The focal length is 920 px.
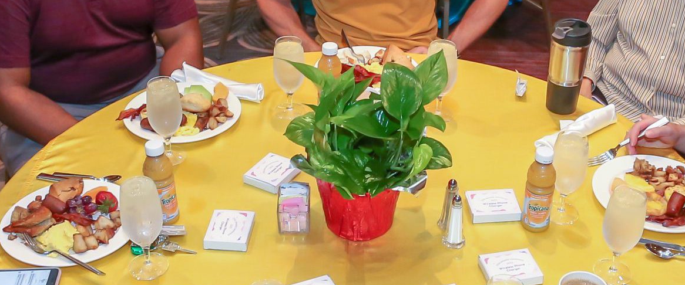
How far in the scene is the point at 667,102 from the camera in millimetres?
2903

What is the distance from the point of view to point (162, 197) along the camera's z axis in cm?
204

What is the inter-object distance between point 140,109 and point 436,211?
0.85 metres

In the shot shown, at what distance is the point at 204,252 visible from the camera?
199 centimetres

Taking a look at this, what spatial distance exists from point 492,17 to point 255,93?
112 cm

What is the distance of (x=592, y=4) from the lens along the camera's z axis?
16.8 feet

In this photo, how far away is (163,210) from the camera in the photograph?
80.5 inches

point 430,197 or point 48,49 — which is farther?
point 48,49

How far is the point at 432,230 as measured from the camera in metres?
2.05

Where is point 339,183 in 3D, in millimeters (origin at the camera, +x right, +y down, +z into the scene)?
(-6, 81, 1834)

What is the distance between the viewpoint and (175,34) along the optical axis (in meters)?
3.16

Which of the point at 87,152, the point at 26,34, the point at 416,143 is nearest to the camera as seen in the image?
the point at 416,143

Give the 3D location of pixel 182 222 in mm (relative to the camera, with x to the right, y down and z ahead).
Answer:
(-353, 176, 2069)

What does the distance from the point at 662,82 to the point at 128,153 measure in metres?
1.67

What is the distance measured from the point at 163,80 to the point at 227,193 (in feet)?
1.09

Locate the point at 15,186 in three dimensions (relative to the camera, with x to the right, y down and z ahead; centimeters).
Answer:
(-76, 10, 219)

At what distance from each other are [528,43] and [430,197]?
2.82 meters

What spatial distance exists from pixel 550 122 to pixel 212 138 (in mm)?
887

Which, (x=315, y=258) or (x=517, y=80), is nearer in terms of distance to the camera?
(x=315, y=258)

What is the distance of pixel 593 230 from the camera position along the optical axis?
2054 mm

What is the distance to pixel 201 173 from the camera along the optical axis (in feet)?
7.34

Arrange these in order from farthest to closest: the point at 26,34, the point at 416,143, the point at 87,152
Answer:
the point at 26,34 → the point at 87,152 → the point at 416,143

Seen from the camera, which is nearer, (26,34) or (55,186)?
(55,186)
